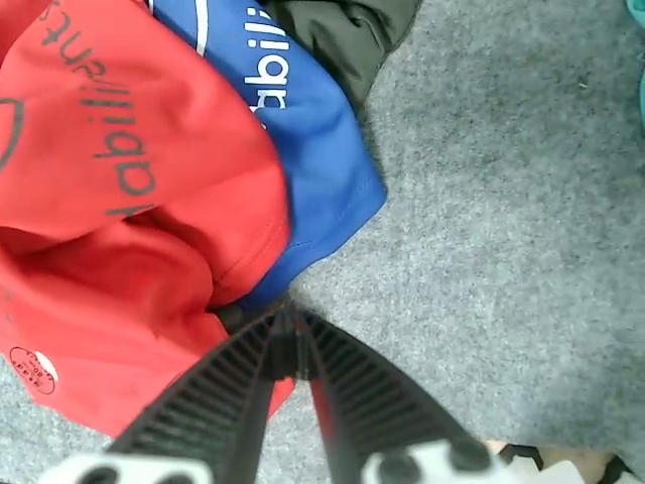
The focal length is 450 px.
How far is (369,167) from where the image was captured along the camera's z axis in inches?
8.67

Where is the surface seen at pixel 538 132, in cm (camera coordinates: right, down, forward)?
(10.4, -5.3, 21.9)

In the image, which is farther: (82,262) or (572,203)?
(572,203)

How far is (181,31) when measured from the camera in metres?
0.190

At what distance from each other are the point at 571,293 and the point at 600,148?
72mm

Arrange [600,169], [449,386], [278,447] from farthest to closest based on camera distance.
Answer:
[278,447] > [449,386] > [600,169]

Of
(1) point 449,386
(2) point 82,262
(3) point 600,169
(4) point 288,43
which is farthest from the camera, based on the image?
(1) point 449,386

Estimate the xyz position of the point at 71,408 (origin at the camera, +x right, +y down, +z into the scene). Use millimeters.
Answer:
(-144, 96, 264)

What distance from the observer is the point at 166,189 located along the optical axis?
164mm

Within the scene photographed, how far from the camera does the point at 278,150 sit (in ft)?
0.657

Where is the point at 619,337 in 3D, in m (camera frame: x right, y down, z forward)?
(0.152, 0.048, 0.232)

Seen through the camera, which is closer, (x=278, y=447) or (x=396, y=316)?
(x=396, y=316)

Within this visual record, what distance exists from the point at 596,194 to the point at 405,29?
0.120 metres

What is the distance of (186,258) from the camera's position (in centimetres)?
19.1

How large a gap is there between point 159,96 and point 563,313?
217 millimetres

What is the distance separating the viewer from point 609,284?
0.228 m

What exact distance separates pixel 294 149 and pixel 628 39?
15.9cm

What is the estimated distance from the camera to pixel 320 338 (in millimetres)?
114

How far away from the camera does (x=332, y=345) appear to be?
110 millimetres

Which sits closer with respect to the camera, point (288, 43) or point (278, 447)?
point (288, 43)

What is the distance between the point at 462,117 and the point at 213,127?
120 millimetres

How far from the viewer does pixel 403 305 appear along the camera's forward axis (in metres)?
0.246

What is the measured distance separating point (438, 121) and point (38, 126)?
17.0 cm
